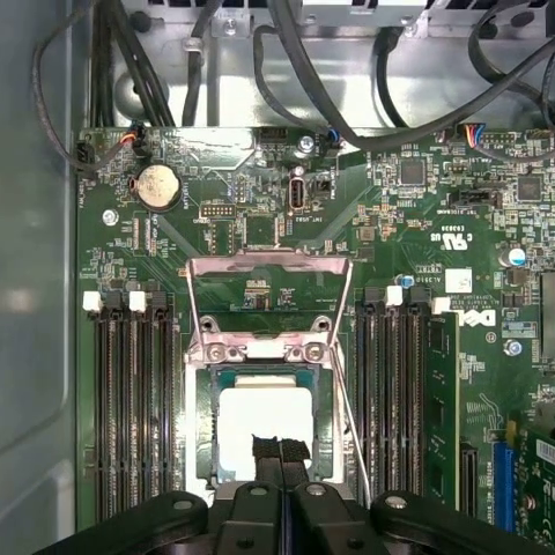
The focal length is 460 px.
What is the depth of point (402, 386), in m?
0.221
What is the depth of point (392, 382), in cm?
22.1
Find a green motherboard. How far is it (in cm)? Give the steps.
Location: (445, 236)
Edge pixels: (78, 327), (545, 331)
Size in pixels = √((545 − 78)² + (331 − 327)²) = 467 px
Actual size ≈ 22.9 cm
Depth = focal length × actual size ÷ size in pixels = 460 × 22.9 ÷ 467 = 22.6 cm
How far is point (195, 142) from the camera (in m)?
0.224
